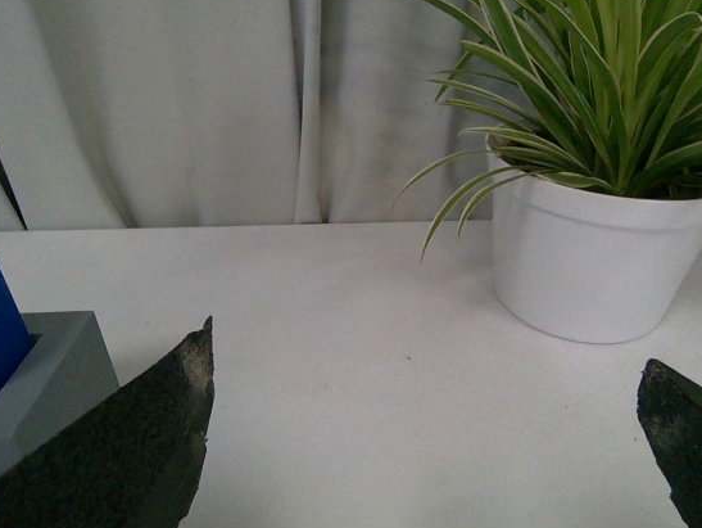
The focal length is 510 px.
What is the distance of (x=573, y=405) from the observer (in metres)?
0.335

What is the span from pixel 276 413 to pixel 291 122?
272mm

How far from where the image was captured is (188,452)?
9.0 cm

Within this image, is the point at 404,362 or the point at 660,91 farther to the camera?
the point at 404,362

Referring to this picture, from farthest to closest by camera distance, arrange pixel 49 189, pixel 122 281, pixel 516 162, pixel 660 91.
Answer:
pixel 49 189 > pixel 122 281 > pixel 516 162 > pixel 660 91

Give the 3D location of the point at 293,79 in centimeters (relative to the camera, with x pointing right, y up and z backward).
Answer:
(-5.1, 16.4, -45.3)

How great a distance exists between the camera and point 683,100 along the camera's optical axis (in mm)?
286

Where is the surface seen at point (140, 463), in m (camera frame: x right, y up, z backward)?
(-0.032, -0.030, -0.078)

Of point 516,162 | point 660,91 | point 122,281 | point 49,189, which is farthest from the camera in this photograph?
point 49,189

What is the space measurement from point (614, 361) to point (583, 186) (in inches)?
5.43

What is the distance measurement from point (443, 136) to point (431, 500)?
13.45 inches

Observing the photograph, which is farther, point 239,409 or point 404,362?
point 404,362

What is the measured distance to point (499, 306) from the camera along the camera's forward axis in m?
0.431

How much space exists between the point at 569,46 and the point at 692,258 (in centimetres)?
17.2

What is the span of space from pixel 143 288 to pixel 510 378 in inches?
12.81

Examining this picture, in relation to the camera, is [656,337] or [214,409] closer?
[214,409]

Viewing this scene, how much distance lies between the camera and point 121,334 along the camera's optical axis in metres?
0.414

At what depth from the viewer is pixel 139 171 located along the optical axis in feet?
1.735

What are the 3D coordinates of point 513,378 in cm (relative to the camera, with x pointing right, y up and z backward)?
(11.6, -8.1, -35.8)

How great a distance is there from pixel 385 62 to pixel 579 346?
11.51 inches

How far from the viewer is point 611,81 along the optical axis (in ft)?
0.959

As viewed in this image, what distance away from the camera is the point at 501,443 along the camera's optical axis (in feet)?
1.019

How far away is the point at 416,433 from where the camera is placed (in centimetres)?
32.0
